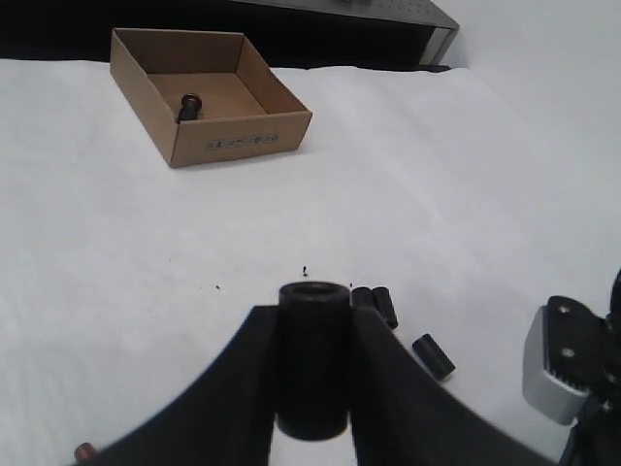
The black sleeve near (313, 368) has a depth from the camera of 106 millimeters.
Between the point at (91, 383) and the point at (473, 218), the nearer to the camera turns out to be the point at (91, 383).
The camera sees the point at (408, 66) at a depth of 843 millimeters.
